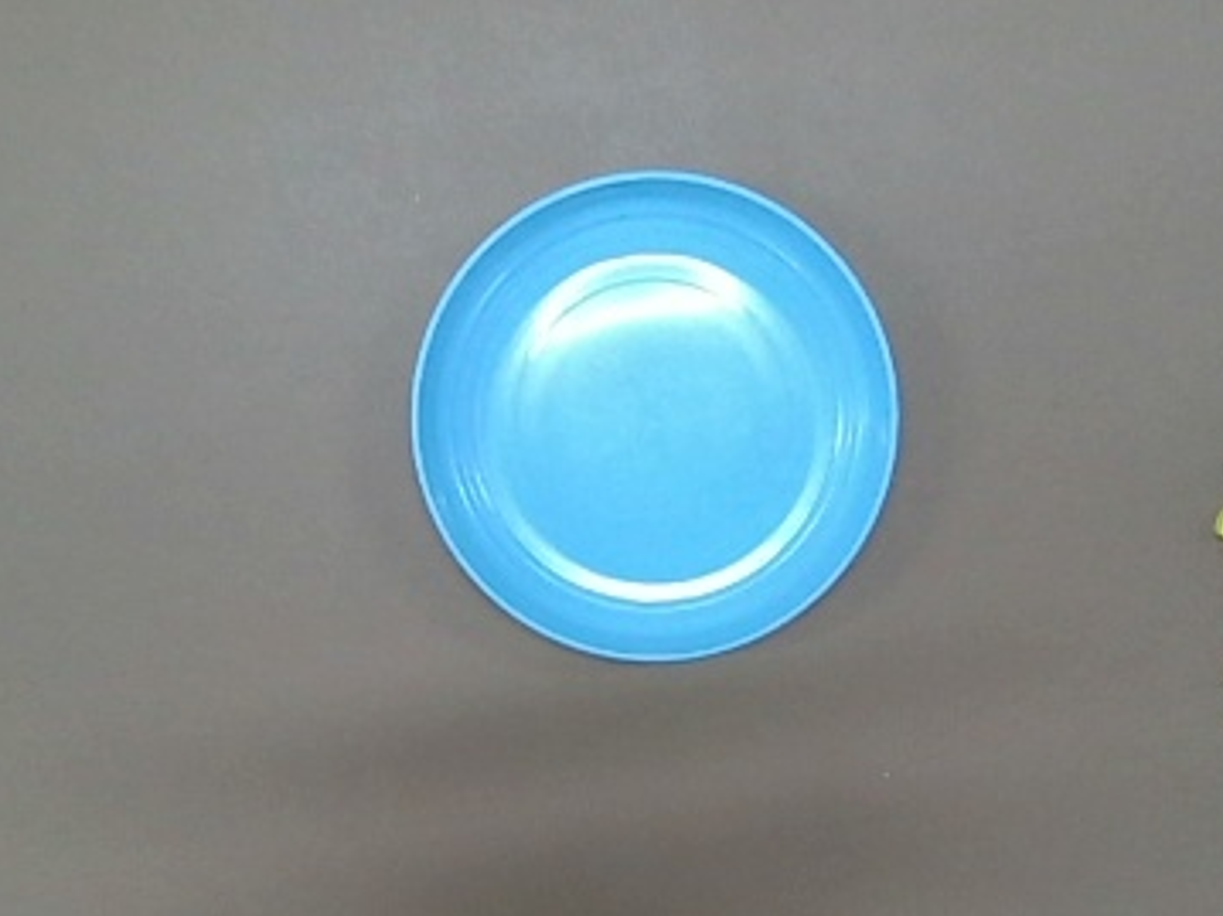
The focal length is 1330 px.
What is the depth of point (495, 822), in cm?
58.8
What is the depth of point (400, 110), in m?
0.537
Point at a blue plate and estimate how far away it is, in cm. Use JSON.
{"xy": [659, 376], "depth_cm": 55.2}
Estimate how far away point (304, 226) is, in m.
0.544
